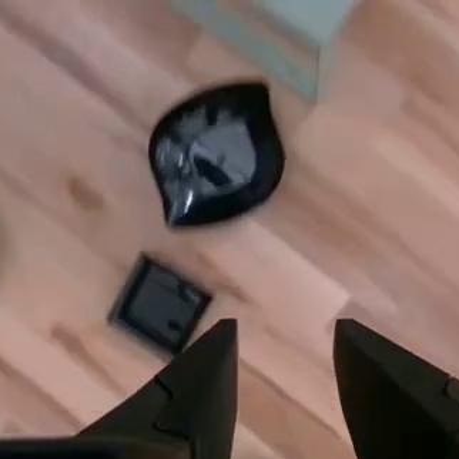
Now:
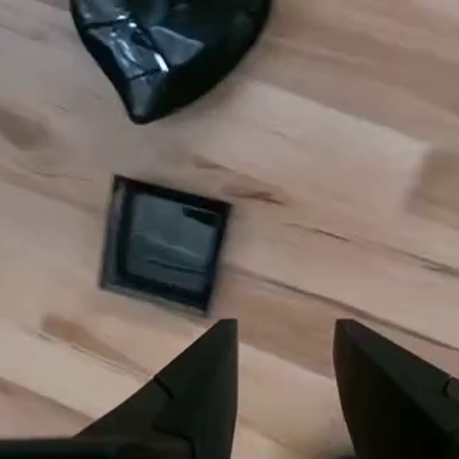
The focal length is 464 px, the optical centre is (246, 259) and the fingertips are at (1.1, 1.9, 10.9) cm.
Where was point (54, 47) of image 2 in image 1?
[126, 152]
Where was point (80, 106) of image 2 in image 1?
[130, 196]
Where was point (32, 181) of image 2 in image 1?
[80, 233]
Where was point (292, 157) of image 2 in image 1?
[265, 277]
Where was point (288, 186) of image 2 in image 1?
[256, 294]
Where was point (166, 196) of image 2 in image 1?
[171, 275]
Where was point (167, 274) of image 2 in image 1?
[156, 326]
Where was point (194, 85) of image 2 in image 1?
[214, 215]
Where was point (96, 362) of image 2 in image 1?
[84, 370]
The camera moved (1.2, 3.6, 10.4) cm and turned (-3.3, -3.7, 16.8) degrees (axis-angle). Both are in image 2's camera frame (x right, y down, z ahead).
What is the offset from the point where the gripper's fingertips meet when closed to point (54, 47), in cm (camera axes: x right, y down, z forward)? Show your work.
Same point in image 1: (126, 152)
Lens distortion: small
With the camera's turn undone = (126, 152) rotated by (3.3, 3.7, -16.8) degrees = (126, 161)
Shift in y = 161 − 47 = 114 px
Pixels from centre = 161 − 259 = -98 px
Depth = (focal length × move down − pixels from centre × move ahead) ÷ shift = (464 × 3.6 − (-98) × 10.4) ÷ 114 = (1670.4 − (-1019.2)) ÷ 114 = 2689.6 ÷ 114 = 23.6 cm
Right of the camera ≈ -9.9 cm
Down from the camera ≈ -10.9 cm
Offset = (right, down, depth) − fingertips = (-9.9, -10.9, 23.6) − (1.1, 1.9, 10.9) = (-11.0, -12.8, 12.7) cm
If I closed now, would that point be between the fingertips? no
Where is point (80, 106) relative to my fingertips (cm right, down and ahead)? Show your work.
Same point in image 1: (130, 196)
Lens distortion: small
With the camera's turn undone = (130, 196) rotated by (3.3, 3.7, -16.8) degrees = (143, 202)
Shift in y = 202 − 106 = 96 px
Pixels from centre = 202 − 259 = -57 px
Depth = (focal length × move down − pixels from centre × move ahead) ÷ shift = (464 × 3.6 − (-57) × 10.4) ÷ 96 = (1670.4 − (-592.8)) ÷ 96 = 2263.2 ÷ 96 = 23.6 cm
Right of the camera = (x − centre x) × depth ÷ focal length = (80 − 246) × 23.6 ÷ 464 = -8.4 cm
Down from the camera = (y − centre y) × depth ÷ focal length = (106 − 259) × 23.6 ÷ 464 = -7.8 cm
Offset = (right, down, depth) − fingertips = (-8.4, -7.8, 23.6) − (1.1, 1.9, 10.9) = (-9.5, -9.7, 12.7) cm
If I closed now, would that point be between the fingertips? no
